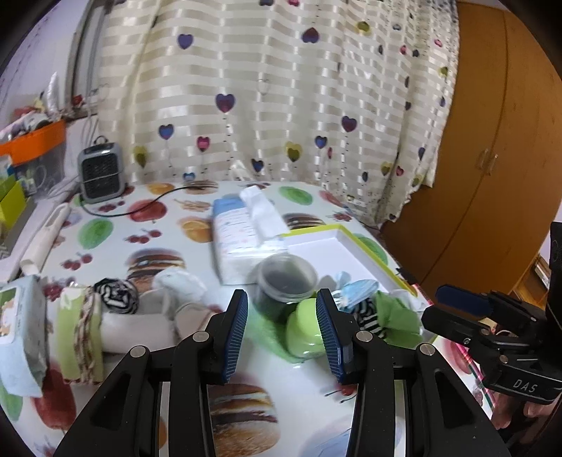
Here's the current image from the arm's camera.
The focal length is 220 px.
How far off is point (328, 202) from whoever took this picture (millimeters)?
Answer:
565 millimeters.
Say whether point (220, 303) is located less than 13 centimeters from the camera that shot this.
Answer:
No.
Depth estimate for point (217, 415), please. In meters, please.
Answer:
0.151 meters.
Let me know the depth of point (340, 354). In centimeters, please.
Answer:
7.1 centimeters.
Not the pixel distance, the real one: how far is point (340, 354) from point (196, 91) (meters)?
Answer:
0.667 meters.
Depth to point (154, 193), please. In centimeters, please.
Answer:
44.9 centimeters.
